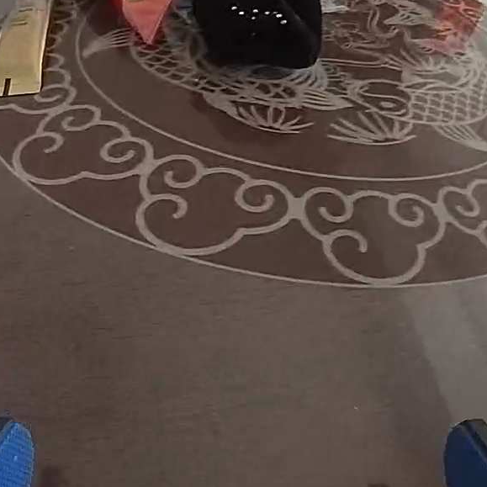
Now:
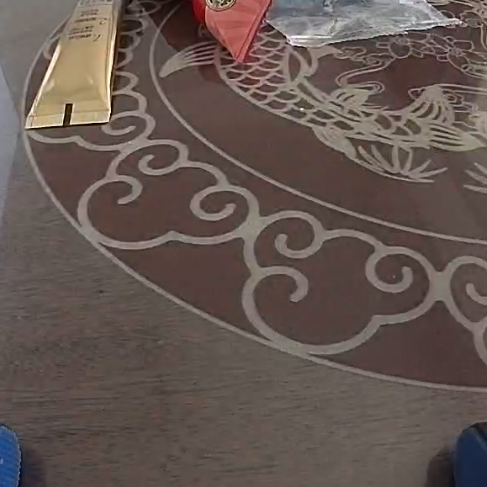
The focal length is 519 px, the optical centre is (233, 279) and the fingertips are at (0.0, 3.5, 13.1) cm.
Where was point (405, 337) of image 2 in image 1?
[263, 243]
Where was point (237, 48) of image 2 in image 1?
[147, 32]
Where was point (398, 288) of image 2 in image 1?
[260, 209]
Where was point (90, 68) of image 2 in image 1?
[26, 50]
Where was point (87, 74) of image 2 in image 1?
[23, 55]
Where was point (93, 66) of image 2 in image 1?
[28, 49]
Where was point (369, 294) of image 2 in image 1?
[236, 213]
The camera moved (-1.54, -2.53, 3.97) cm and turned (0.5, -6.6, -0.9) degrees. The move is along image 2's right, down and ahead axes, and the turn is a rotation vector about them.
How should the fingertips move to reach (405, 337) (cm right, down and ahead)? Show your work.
In image 1: (263, 243)
Lens distortion: small
Corrected for the turn = (263, 243) rotated by (-0.5, 6.6, 0.9) degrees = (324, 248)
Disparity in y = 248 - 337 = -89 px
Pixels from centre = 248 - 279 = -31 px
Depth = (focal length * move down - pixels from centre * move ahead) / disparity = (519 * (-2.53) - (-31) * 3.97) / (-89) = (-1313.07 - (-123.07)) / (-89) = -1190 / (-89) = 13.4 cm
Right of the camera ~ 4.6 cm
Down from the camera ~ 1.6 cm
From the fingertips = (right, down, depth) - fingertips = (4.6, 1.6, 13.4) - (0.0, 3.5, 13.1) = (4.6, -1.9, 0.3) cm
Between the fingers? no
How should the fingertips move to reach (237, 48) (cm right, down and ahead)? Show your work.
In image 1: (147, 32)
Lens distortion: too large to triangulate
Depth ~ 19.8 cm
Right of the camera ~ 0.2 cm
Down from the camera ~ -9.5 cm
From the fingertips = (right, down, depth) - fingertips = (0.2, -9.5, 19.8) - (0.0, 3.5, 13.1) = (0.2, -13.0, 6.7) cm
Between the fingers? no
